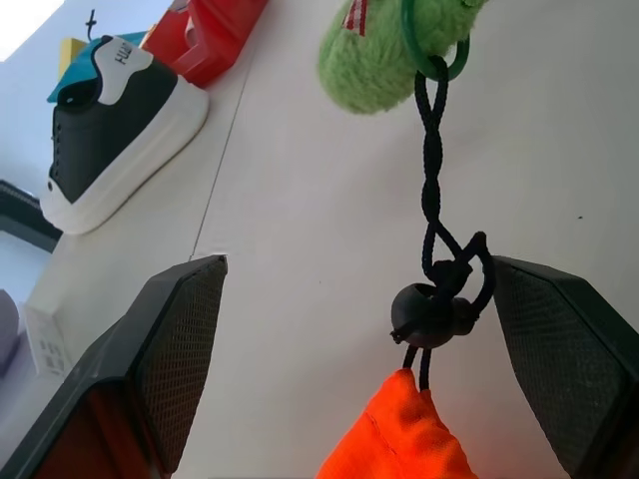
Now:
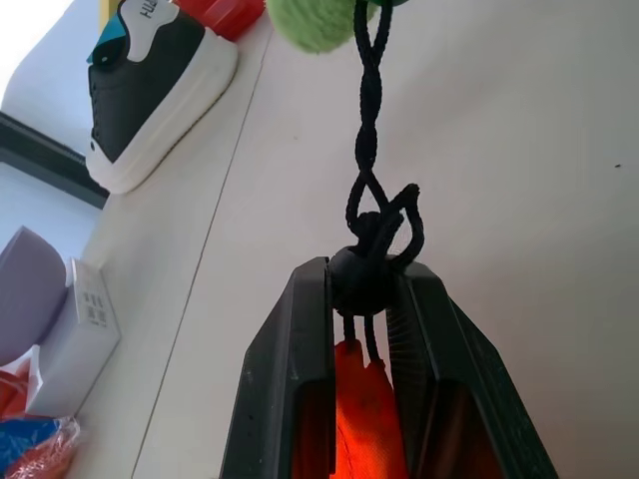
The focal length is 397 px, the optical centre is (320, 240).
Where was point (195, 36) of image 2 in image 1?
[168, 83]
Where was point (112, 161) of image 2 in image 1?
[71, 201]
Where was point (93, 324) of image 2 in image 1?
[53, 374]
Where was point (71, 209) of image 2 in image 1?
[11, 251]
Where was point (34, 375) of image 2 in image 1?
out of view
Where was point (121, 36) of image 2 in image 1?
[91, 79]
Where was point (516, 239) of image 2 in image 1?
hidden
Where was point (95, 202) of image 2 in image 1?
[43, 244]
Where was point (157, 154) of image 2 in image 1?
[121, 195]
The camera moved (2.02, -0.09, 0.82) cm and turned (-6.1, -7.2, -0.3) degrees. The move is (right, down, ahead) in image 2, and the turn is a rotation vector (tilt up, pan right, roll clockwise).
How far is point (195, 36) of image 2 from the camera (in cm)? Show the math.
In image 1: (168, 83)
Lens distortion: small
Without the rotation = (168, 83) rotated by (6.1, 7.2, 0.3) degrees = (218, 39)
Parallax in x = 218 - 195 = 23 px
Pixels from centre = 218 - 320 = -102 px
Depth = (focal length × move right - pixels from centre × move ahead) / parallax = (397 × 2.02 - (-102) × 0.82) / 23 = (801.94 - (-83.64)) / 23 = 885.58 / 23 = 38.5 cm
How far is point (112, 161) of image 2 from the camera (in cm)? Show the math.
In image 1: (71, 201)
Lens distortion: small
Without the rotation = (71, 201) rotated by (6.1, 7.2, 0.3) degrees = (133, 161)
Parallax in x = 133 - 112 = 21 px
Pixels from centre = 133 - 320 = -187 px
Depth = (focal length × move right - pixels from centre × move ahead) / parallax = (397 × 2.02 - (-187) × 0.82) / 21 = (801.94 - (-153.34)) / 21 = 955.28 / 21 = 45.5 cm
